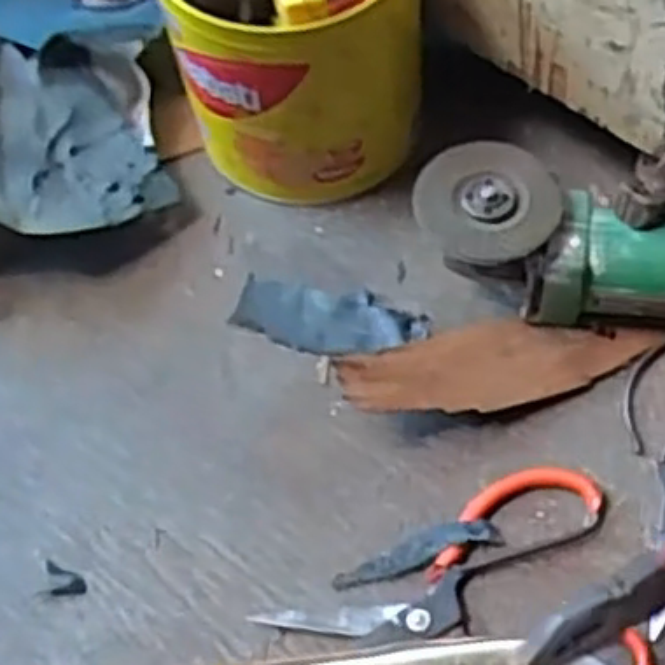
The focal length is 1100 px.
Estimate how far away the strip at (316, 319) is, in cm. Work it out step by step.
Endpoints: (234, 308), (426, 334)
Real size ≈ 11.7 cm
Size in the image = sqrt((426 - 234)^2 + (334 - 308)^2) = 194 px
Distance from the camera = focal length * real size / size in the image = 1100 * 11.7 / 194 = 66.3 cm
